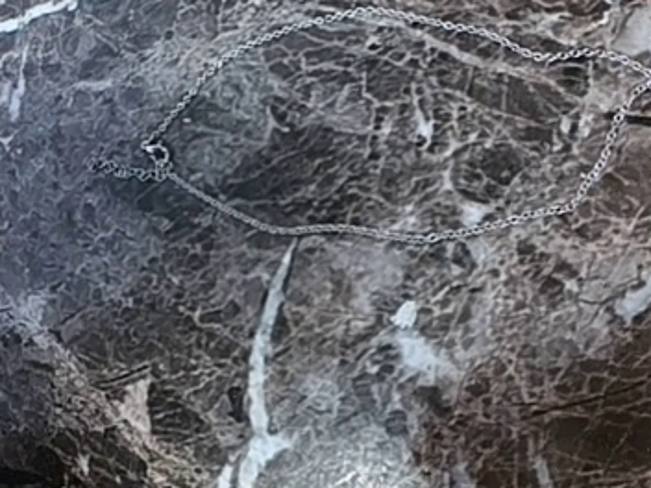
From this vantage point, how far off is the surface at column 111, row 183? 17.2 cm
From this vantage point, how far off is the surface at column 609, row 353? 11.0 cm
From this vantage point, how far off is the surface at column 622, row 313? 11.0 cm
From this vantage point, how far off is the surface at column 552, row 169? 11.9 cm
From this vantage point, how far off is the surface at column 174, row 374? 15.6 cm
